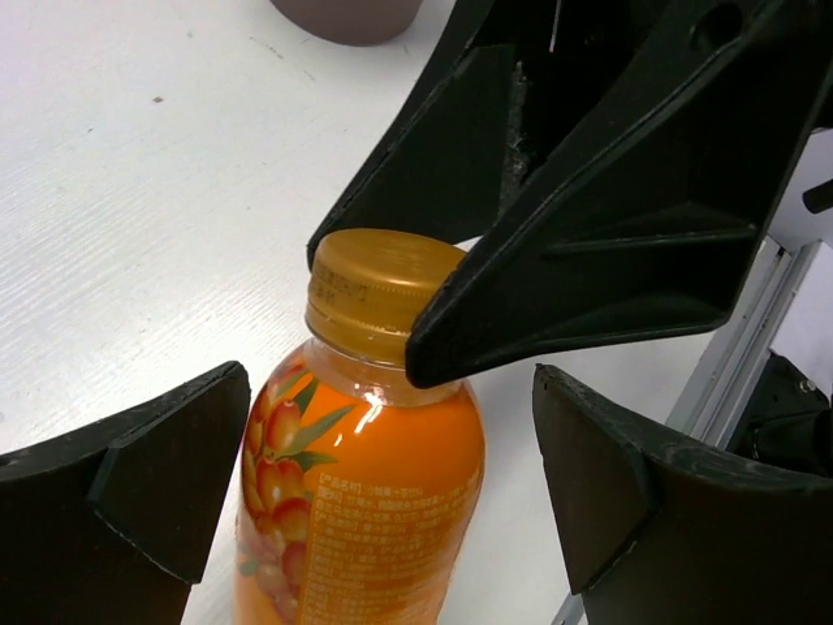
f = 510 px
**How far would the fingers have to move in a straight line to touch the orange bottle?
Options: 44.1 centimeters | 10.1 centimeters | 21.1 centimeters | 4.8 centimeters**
4.8 centimeters

